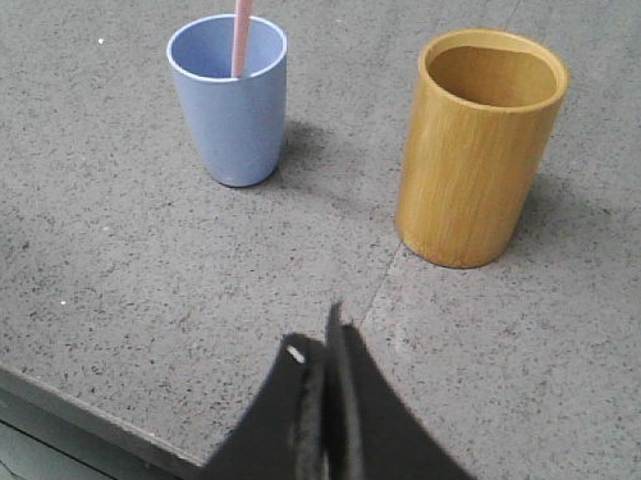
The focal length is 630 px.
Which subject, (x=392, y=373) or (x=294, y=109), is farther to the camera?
(x=294, y=109)

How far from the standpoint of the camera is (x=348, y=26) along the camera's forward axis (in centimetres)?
62.0

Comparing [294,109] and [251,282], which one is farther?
[294,109]

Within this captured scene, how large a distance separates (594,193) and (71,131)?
0.411m

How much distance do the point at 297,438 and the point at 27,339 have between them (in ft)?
1.140

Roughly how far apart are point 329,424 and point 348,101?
464 mm

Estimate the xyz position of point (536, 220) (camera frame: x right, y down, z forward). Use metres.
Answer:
(0.153, -0.014, 0.450)

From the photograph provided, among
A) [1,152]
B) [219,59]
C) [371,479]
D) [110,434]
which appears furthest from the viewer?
[1,152]

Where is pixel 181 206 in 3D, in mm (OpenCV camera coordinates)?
(-101, -24, 455)

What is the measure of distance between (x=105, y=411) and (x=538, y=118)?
281mm

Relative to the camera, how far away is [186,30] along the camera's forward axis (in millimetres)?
418

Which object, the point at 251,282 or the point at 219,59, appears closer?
the point at 251,282

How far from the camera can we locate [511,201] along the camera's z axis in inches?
14.92

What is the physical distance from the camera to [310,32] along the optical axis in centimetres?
61.0

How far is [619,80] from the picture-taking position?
56.2 cm

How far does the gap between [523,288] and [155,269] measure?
0.789ft

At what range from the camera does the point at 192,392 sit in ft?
1.185

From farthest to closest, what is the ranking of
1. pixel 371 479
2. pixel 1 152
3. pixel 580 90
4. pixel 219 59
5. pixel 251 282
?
pixel 580 90, pixel 1 152, pixel 219 59, pixel 251 282, pixel 371 479

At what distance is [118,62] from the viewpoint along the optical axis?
1.887 ft

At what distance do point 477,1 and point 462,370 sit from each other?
0.435m

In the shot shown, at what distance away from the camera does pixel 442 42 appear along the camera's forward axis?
36.8 centimetres

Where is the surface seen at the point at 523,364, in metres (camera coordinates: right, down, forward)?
(0.118, 0.072, 0.376)

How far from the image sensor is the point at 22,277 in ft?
1.352
